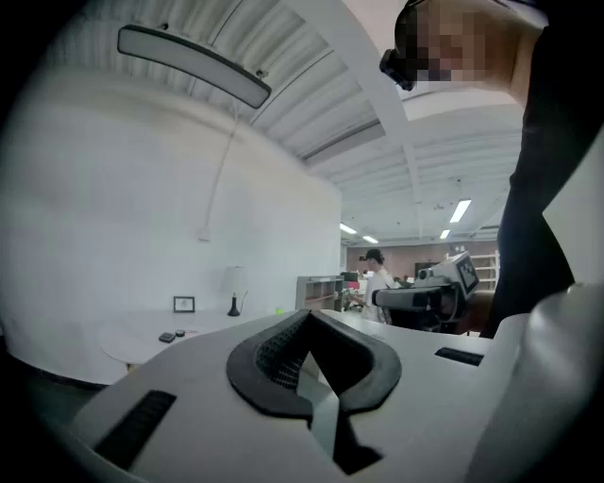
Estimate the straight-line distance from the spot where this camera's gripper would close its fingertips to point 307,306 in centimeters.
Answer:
156.9

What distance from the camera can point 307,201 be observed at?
6.059ft

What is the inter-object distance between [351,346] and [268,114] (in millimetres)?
1773

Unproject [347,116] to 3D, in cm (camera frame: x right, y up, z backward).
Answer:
(43.5, 127.8, -115.9)

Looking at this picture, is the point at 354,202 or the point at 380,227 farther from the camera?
the point at 380,227

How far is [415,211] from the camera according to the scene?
2949 mm

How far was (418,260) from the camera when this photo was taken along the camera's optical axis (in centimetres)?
379.1

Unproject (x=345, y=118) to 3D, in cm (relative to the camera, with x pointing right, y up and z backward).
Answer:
(42.2, 127.8, -118.9)

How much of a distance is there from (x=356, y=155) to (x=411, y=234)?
3.694m

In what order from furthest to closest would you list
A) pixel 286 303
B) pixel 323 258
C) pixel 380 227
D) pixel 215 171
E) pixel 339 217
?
pixel 380 227
pixel 339 217
pixel 323 258
pixel 286 303
pixel 215 171

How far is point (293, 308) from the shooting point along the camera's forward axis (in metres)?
1.535

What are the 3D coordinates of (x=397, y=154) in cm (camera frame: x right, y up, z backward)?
(122.8, 115.2, -153.2)

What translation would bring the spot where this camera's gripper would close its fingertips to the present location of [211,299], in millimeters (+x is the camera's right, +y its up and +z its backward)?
(-729, -403, -831)

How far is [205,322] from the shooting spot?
71.6cm

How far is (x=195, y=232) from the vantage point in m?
0.906

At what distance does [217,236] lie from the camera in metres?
1.025

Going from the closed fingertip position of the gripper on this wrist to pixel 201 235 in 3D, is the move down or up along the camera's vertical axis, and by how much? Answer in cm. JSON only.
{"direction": "up", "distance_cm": 9.2}

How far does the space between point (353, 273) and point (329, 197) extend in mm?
2310

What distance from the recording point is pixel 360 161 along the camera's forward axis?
1.805 m

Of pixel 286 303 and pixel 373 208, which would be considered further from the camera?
pixel 373 208

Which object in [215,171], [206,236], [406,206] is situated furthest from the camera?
[406,206]

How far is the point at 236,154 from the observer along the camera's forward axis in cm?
115.6

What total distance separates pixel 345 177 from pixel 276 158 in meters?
1.240

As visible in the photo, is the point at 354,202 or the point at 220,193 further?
the point at 354,202

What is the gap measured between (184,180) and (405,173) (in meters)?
2.730

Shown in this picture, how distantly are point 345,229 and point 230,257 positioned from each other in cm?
302.7

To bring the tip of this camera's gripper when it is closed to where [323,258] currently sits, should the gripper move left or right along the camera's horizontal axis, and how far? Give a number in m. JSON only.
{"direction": "right", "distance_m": 0.246}
